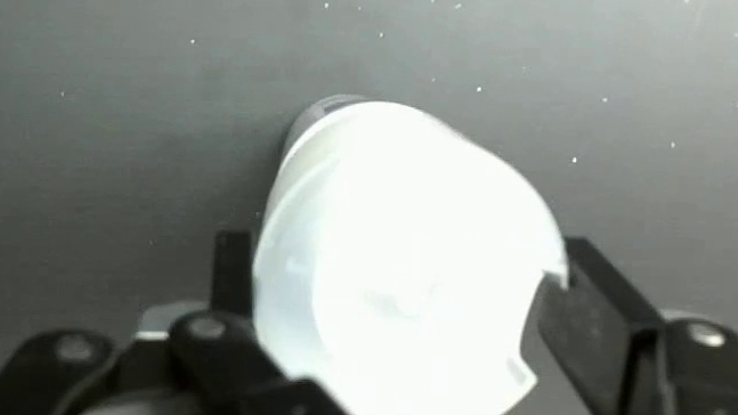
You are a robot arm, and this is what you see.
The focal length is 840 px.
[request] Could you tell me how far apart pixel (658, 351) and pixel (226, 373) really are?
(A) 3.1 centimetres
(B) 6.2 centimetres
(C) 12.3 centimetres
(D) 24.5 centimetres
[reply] B
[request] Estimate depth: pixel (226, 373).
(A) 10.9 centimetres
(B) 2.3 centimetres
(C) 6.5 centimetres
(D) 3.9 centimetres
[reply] A
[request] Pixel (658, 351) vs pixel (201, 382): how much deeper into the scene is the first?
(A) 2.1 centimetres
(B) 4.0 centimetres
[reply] A
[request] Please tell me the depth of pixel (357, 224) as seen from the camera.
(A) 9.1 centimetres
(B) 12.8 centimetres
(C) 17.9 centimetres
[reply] C
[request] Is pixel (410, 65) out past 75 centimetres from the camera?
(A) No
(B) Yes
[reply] A
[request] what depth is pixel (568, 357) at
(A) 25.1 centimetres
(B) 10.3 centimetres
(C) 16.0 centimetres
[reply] C
